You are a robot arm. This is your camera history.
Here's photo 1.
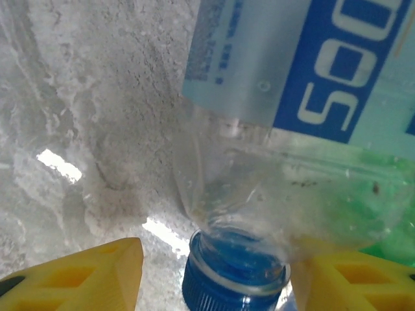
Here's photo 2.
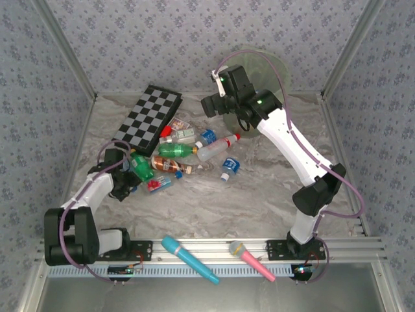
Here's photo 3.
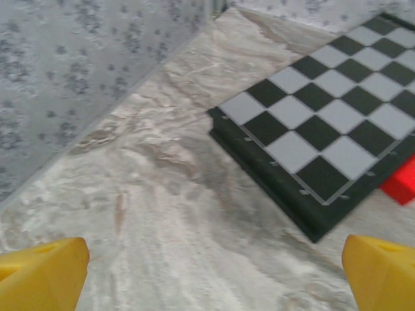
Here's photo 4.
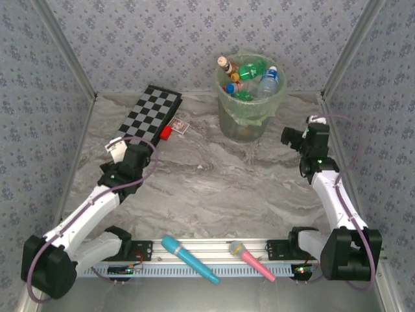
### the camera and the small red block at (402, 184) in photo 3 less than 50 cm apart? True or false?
True.

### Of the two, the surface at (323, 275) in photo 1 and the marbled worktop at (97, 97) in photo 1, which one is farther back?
The marbled worktop at (97, 97) in photo 1.

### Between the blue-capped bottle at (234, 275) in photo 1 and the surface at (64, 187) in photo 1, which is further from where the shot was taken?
The surface at (64, 187) in photo 1.

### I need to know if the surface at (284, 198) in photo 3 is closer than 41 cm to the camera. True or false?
True.

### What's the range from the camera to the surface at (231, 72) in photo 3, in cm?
40.1 cm.

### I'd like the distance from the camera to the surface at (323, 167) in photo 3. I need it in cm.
25.2 cm.

